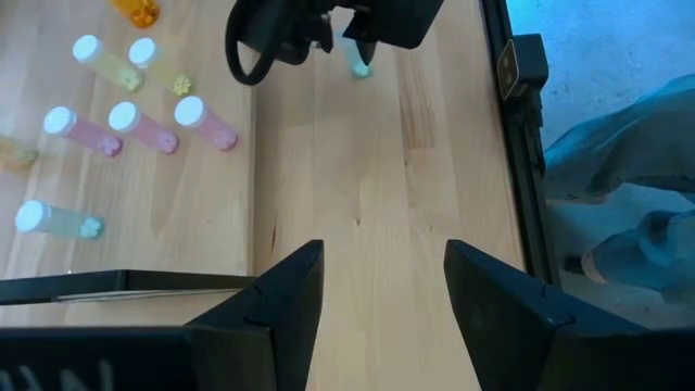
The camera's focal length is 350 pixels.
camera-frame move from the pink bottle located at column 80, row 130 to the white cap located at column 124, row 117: 0.058 meters right, 0.006 meters up and 0.026 meters back
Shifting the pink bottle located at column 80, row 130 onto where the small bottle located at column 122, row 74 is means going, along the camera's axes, 0.009 meters right, 0.070 meters up and 0.046 meters forward.
